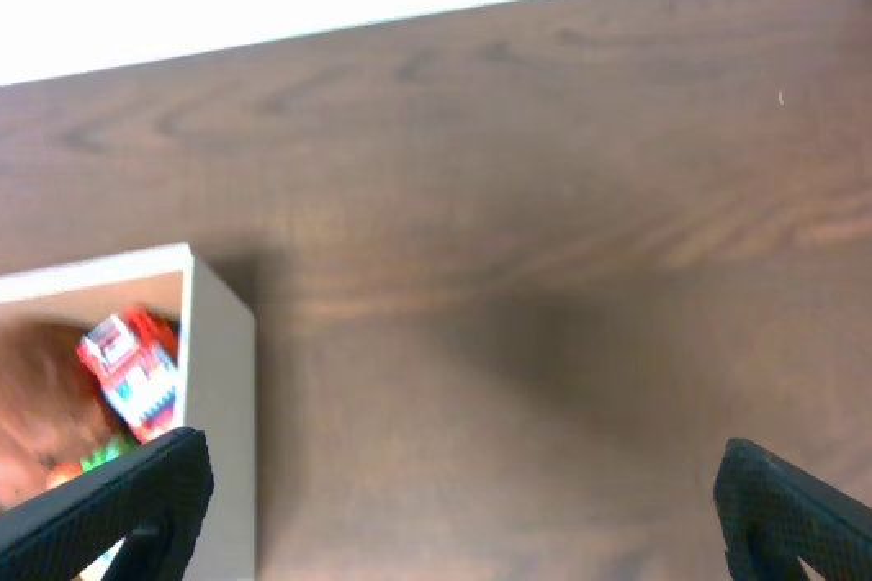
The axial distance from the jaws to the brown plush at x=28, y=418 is 16.9 cm.
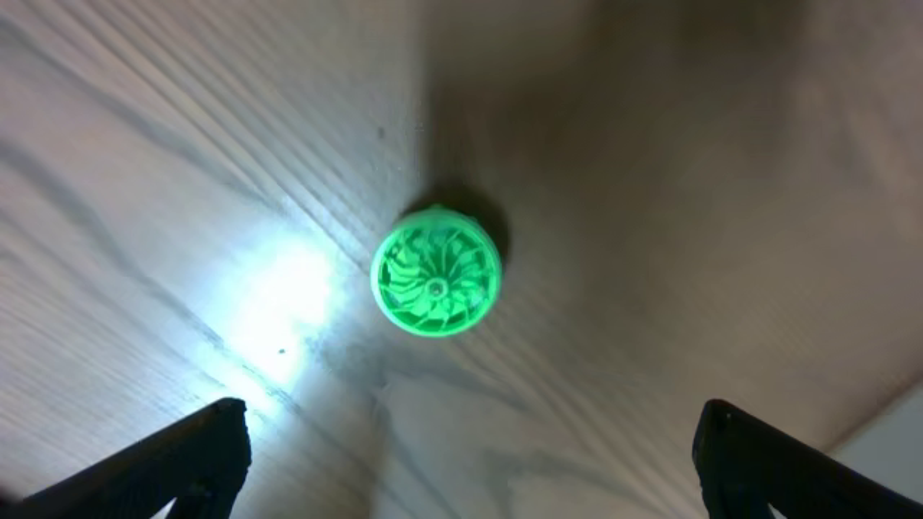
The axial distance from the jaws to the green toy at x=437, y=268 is 9.3 cm.
